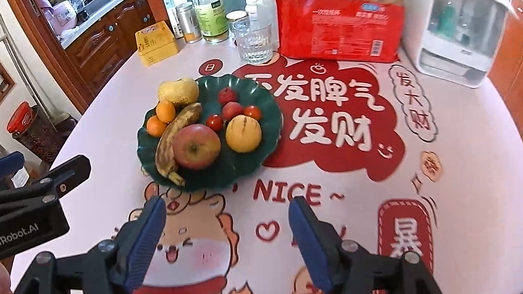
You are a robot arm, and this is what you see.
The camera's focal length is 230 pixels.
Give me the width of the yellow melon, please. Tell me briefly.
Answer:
Somewhere near 2 inches.
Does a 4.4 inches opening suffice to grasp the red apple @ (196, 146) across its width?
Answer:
Yes.
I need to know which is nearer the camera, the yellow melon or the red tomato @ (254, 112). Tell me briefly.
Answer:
The closer one is the yellow melon.
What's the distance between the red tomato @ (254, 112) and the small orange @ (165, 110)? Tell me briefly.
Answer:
It comes to 6 inches.
